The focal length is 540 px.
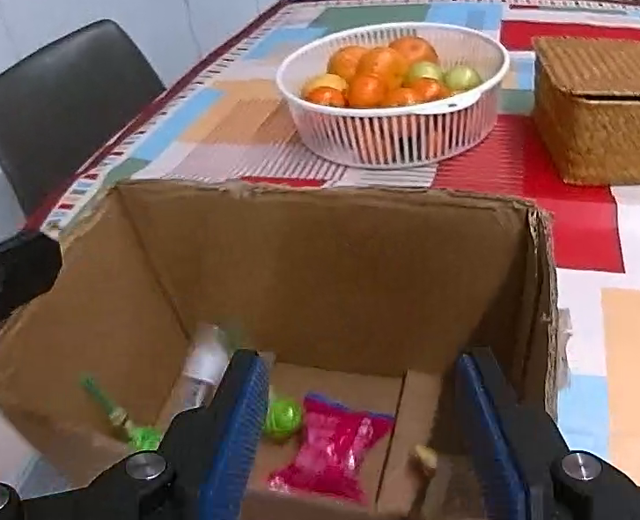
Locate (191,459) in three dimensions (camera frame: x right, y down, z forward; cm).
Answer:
(-2.3, 3.5, 8.9)

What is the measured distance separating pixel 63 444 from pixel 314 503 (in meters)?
0.116

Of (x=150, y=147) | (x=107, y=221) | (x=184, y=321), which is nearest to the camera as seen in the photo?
(x=107, y=221)

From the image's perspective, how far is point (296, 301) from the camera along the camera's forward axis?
1.033ft

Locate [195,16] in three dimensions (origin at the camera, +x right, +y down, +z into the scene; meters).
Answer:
(-0.414, -0.777, 1.603)

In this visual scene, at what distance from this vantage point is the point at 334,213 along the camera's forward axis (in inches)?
10.24

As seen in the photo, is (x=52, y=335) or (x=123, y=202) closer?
(x=52, y=335)

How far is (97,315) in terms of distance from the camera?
287 mm

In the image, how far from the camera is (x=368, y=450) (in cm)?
30.3

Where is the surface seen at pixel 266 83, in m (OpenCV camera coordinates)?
(-0.081, -0.256, 0.762)

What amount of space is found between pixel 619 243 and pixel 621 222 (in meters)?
0.028

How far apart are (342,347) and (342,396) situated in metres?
0.033

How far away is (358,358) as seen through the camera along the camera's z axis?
1.101 feet

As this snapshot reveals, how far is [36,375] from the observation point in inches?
9.48

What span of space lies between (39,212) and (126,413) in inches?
14.80

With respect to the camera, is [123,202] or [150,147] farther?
[150,147]

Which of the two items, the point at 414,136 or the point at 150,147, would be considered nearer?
the point at 414,136

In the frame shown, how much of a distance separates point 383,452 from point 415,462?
0.81 inches

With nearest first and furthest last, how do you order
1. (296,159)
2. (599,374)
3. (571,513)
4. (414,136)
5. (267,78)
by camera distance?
1. (571,513)
2. (599,374)
3. (414,136)
4. (296,159)
5. (267,78)

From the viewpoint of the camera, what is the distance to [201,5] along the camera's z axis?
5.339 feet

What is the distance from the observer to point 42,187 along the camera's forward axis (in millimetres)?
834

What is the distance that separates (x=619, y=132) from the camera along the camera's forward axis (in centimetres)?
42.0

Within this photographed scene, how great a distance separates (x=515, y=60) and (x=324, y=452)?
2.078ft
